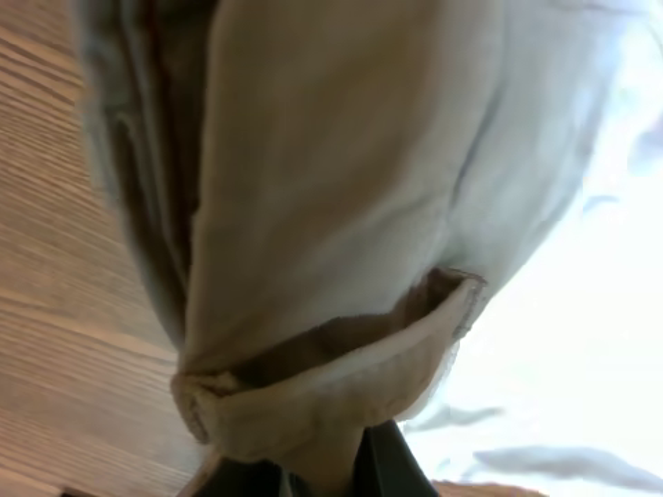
> What's the range from the camera to point x=560, y=144? No need to be exact.
about 9 in
> how far away is point x=72, y=325 from the camera in this shot
No need to be exact.
about 12 in
> checking depth order, point x=478, y=21 or point x=564, y=221 nearer the camera?
point x=478, y=21
> How much distance separates the camera from point x=78, y=333? No need to be exact.
about 12 in
